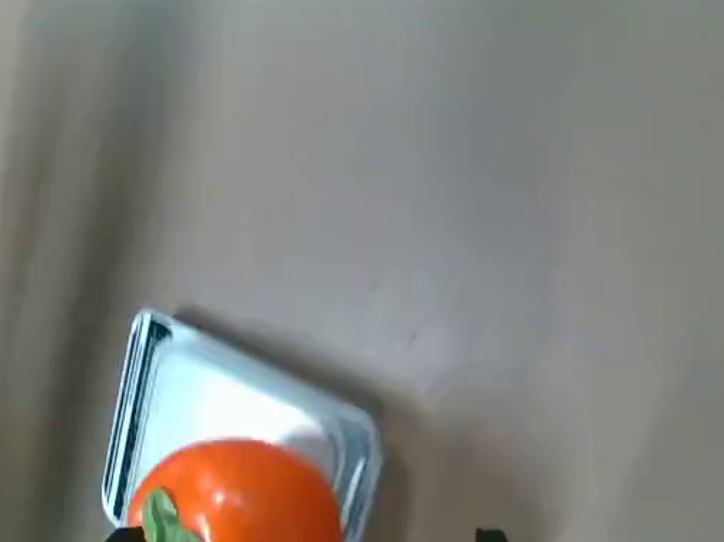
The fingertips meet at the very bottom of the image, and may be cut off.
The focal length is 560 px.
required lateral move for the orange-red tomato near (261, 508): left
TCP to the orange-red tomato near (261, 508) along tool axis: 0.04 metres
